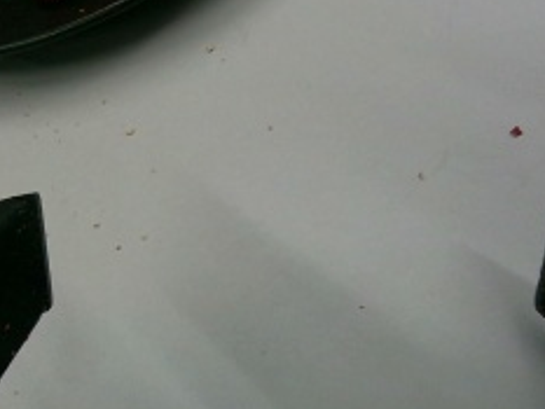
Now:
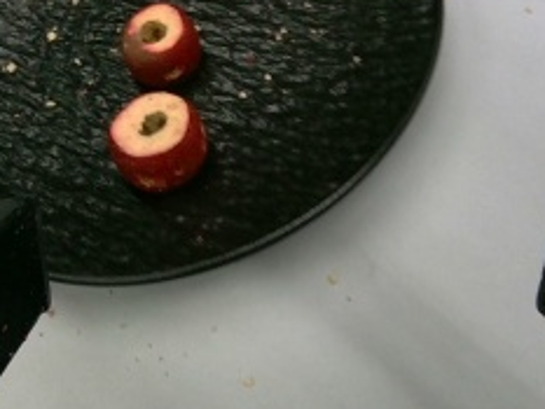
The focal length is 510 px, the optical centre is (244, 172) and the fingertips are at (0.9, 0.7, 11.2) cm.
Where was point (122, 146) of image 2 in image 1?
out of view
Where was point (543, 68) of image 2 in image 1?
out of view
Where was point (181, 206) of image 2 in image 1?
[74, 3]
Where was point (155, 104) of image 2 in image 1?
out of view
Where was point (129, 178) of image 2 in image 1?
out of view
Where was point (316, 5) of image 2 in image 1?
out of view
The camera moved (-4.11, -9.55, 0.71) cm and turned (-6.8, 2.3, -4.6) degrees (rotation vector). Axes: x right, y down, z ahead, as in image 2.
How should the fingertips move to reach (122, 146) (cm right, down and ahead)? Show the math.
Same point in image 1: out of view, so can't triangulate
Depth ≈ 15.4 cm
Right of the camera = (x − centre x) × depth / focal length = (122 − 244) × 15.4 / 510 = -3.7 cm
Down from the camera = (y − centre y) × depth / focal length = (146 − 172) × 15.4 / 510 = -0.8 cm
From the fingertips = (right, down, depth) − fingertips = (-3.7, -0.8, 15.4) − (0.9, 0.7, 11.2) = (-4.6, -1.5, 4.2) cm
Between the fingers? no
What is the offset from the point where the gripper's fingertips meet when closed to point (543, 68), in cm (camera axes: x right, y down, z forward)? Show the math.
Same point in image 1: out of view, so can't triangulate
Depth ≈ 17.7 cm
Right of the camera = (x − centre x) × depth / focal length = (543 − 244) × 17.7 / 510 = 10.4 cm
Down from the camera = (y − centre y) × depth / focal length = (68 − 172) × 17.7 / 510 = -3.6 cm
From the fingertips = (right, down, depth) − fingertips = (10.4, -3.6, 17.7) − (0.9, 0.7, 11.2) = (9.5, -4.3, 6.5) cm
Between the fingers? no
